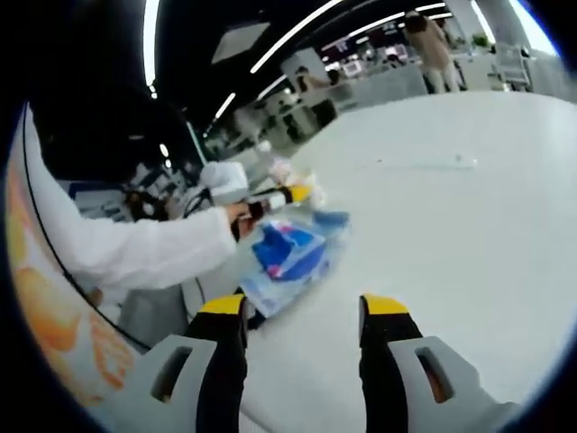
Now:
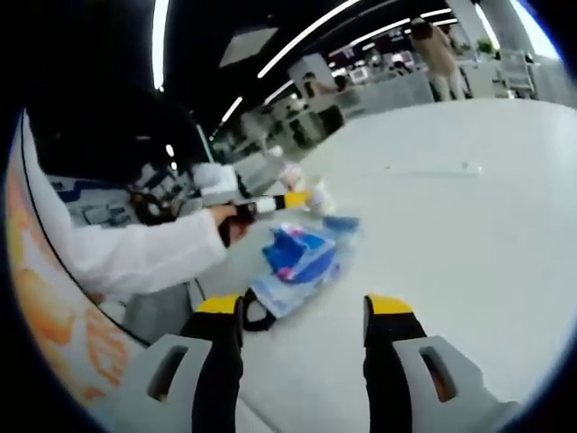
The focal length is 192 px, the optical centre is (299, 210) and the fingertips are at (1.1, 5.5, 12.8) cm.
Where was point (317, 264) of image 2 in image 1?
[306, 261]
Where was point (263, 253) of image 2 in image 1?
[253, 250]
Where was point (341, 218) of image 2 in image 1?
[330, 213]
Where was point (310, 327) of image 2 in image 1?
[300, 326]
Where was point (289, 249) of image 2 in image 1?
[278, 246]
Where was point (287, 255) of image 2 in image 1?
[275, 252]
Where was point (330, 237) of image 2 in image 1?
[319, 233]
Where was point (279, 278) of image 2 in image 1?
[269, 276]
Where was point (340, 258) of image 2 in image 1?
[329, 254]
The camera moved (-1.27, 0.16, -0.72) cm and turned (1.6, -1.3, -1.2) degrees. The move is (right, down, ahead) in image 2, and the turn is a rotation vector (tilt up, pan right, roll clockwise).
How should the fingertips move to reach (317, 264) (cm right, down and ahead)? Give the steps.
Same point in image 1: (306, 261)
Lens distortion: small
With the camera's turn undone = (306, 261) rotated by (-1.6, 1.3, 1.2) degrees = (309, 267)
Shift in x = 309 - 317 = -8 px, too small to triangulate
Estimated depth ≈ 29.8 cm
Right of the camera ≈ 2.9 cm
Down from the camera ≈ 8.6 cm
From the fingertips = (right, down, depth) - fingertips = (2.9, 8.6, 29.8) - (1.1, 5.5, 12.8) = (1.8, 3.1, 17.0) cm
Would closing now pinch that exact spot? no
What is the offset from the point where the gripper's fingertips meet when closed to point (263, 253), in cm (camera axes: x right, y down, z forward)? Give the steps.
Same point in image 1: (253, 250)
Lens distortion: small
With the camera's turn undone = (253, 250) rotated by (-1.6, 1.3, 1.2) degrees = (256, 254)
Shift in x = 256 - 263 = -7 px, too small to triangulate
Estimated depth ≈ 37.3 cm
Right of the camera = (x - centre x) * depth / focal length = (263 - 299) * 37.3 / 192 = -7.0 cm
Down from the camera = (y - centre y) * depth / focal length = (253 - 210) * 37.3 / 192 = 8.4 cm
From the fingertips = (right, down, depth) - fingertips = (-7.0, 8.4, 37.3) - (1.1, 5.5, 12.8) = (-8.1, 2.9, 24.5) cm
Would closing now pinch that exact spot? no
